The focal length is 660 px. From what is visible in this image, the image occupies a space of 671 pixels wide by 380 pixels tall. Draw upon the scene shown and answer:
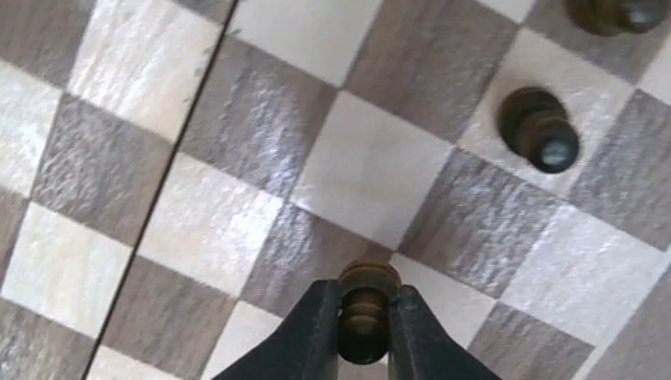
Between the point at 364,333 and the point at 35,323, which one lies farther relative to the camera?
the point at 35,323

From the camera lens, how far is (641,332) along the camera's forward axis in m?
0.16

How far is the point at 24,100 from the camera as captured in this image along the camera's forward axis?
16.0cm

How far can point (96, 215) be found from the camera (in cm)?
16.8

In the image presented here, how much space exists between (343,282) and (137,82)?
0.07m

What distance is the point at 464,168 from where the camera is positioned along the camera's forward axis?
0.507ft

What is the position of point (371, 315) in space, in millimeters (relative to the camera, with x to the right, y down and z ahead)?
(8, 27, 139)

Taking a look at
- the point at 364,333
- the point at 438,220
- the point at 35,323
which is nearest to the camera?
the point at 364,333

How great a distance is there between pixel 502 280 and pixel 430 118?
0.05 meters

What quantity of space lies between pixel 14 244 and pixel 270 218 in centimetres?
6.8

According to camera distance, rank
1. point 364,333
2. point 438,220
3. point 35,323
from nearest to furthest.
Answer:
point 364,333, point 438,220, point 35,323

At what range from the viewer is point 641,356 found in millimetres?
167

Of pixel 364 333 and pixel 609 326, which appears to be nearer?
pixel 364 333

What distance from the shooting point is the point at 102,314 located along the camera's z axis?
177mm

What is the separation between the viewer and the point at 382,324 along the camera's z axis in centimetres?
13.8

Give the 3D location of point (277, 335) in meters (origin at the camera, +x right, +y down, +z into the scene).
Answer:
(-0.009, 0.024, 0.108)

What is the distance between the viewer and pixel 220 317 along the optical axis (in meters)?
0.17

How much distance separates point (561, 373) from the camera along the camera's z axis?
170mm

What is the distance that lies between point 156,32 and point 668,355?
15.1 centimetres

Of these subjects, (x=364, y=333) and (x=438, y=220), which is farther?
(x=438, y=220)

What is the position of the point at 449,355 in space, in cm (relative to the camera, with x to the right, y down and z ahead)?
(1.7, 2.5, 9.6)

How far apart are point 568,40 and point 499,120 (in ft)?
0.08
